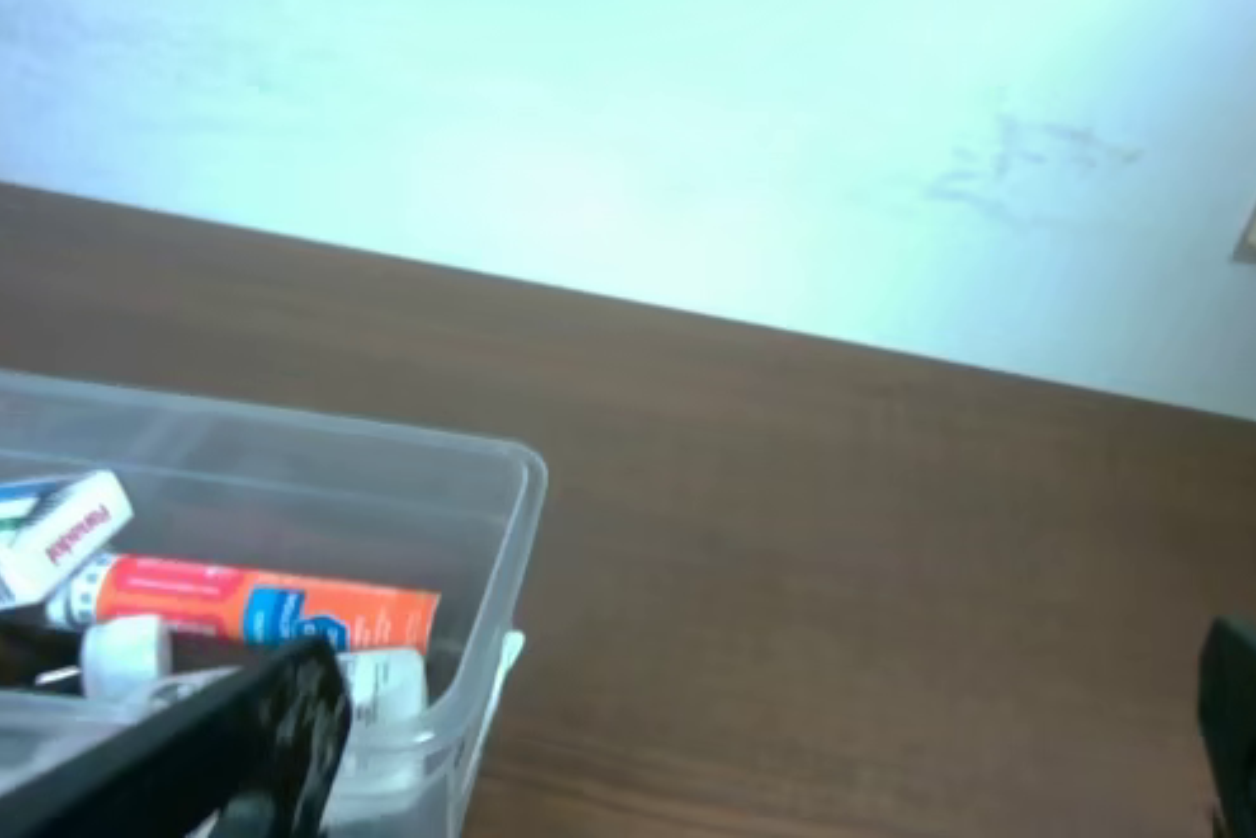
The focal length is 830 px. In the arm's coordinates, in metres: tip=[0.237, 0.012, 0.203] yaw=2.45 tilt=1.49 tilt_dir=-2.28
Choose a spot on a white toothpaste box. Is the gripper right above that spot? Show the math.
White toothpaste box: pixel (26, 529)
Going straight down, the gripper lands: below the picture
Error right in the picture ~ -0.222 m
Error up in the picture ~ 0.149 m
Picture right, in the arm's axes = (cos(yaw), sin(yaw)) = (cos(2.45), sin(2.45)) = (-0.770, 0.638)
Picture up, in the arm's axes = (-sin(yaw), cos(yaw)) = (-0.638, -0.770)
Move = error right * picture right + error up * picture up = -0.222 * (-0.770, 0.638) + 0.149 * (-0.638, -0.770) = (0.076, -0.256) m
Goal = tip + move = (0.237, 0.012) + (0.076, -0.256) = (0.313, -0.244) m
Length of the move = sqrt(0.076**2 + (-0.256)**2) = 0.267 m
Lined up (within 0.02 m)? 0.267 >= 0.02, so no
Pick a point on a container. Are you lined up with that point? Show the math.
Container: pixel (280, 491)
Going straight down, the gripper lands: below the picture
Error right in the picture ~ -0.158 m
Error up in the picture ~ 0.191 m
Picture right, in the arm's axes = (cos(yaw), sin(yaw)) = (cos(2.45), sin(2.45)) = (-0.770, 0.638)
Picture up, in the arm's axes = (-sin(yaw), cos(yaw)) = (-0.638, -0.770)
Move = error right * picture right + error up * picture up = -0.158 * (-0.770, 0.638) + 0.191 * (-0.638, -0.770) = (0.000, -0.248) m
Goal = tip + move = (0.237, 0.012) + (0.000, -0.248) = (0.237, -0.236) m
Length of the move = sqrt(0.000**2 + (-0.248)**2) = 0.248 m
Lined up (within 0.02 m)? 0.248 >= 0.02, so no
